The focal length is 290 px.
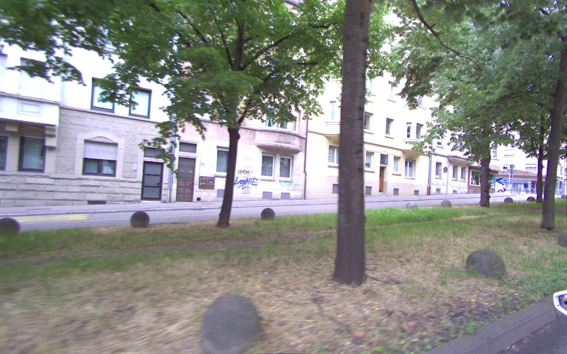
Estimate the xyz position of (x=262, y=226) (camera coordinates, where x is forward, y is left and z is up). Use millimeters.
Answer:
(7733, 602, -1207)

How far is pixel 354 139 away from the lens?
3.33m

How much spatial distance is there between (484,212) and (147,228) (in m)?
11.7

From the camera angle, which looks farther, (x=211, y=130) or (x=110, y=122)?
(x=211, y=130)

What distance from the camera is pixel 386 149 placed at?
27.2 metres

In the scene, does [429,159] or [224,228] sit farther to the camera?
[429,159]

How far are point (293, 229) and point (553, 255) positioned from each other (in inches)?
205

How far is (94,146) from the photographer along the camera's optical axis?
15105 millimetres

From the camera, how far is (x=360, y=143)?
3.45 meters

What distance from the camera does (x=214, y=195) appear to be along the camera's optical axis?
60.3 ft

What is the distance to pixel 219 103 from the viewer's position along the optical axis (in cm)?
694

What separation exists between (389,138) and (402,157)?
107 inches

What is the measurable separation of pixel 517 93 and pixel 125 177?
56.1ft

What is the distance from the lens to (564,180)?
62.5 meters

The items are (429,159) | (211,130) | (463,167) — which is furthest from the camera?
(463,167)

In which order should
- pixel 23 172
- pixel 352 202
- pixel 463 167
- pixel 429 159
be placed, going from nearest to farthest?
1. pixel 352 202
2. pixel 23 172
3. pixel 429 159
4. pixel 463 167

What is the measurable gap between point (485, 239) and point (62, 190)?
17368 mm

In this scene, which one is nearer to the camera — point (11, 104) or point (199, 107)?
point (199, 107)

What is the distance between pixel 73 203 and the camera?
1419 centimetres

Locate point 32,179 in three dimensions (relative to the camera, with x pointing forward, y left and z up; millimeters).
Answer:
(13693, 11900, 1)

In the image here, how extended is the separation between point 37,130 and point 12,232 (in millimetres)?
10371

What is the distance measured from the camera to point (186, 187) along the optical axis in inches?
697

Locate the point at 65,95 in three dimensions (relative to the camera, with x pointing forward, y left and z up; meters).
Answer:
(14.29, 10.83, 3.95)
